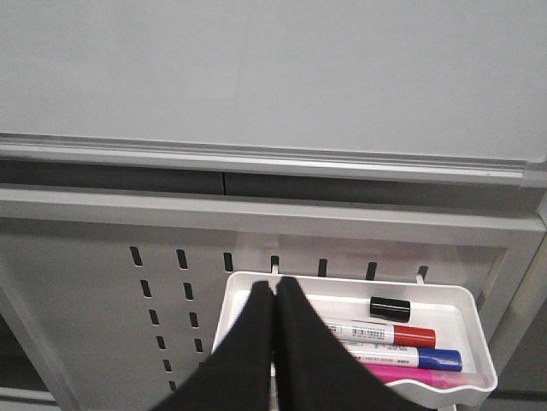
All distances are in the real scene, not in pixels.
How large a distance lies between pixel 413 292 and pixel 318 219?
115mm

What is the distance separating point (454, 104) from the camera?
24.8cm

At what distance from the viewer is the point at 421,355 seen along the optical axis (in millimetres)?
313

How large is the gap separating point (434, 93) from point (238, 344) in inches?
8.36

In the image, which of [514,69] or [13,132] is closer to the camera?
[514,69]

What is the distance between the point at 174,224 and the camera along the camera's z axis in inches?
12.66

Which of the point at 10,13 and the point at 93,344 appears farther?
the point at 93,344

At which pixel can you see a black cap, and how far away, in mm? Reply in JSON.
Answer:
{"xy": [391, 307], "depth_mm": 346}

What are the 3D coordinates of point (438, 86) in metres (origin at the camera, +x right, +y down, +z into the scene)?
(0.093, -0.063, 0.243)

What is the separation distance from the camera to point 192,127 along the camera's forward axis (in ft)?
0.900

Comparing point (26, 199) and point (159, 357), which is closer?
point (26, 199)

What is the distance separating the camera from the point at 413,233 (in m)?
0.309

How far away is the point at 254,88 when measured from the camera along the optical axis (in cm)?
25.4

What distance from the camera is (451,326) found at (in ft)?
1.103

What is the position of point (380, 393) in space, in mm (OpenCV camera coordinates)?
(16, 30, 64)

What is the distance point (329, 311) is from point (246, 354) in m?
0.286

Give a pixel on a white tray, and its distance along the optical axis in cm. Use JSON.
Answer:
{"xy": [342, 282], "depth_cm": 35.8}

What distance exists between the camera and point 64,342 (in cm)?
45.2

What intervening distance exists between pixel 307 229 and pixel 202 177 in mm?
87
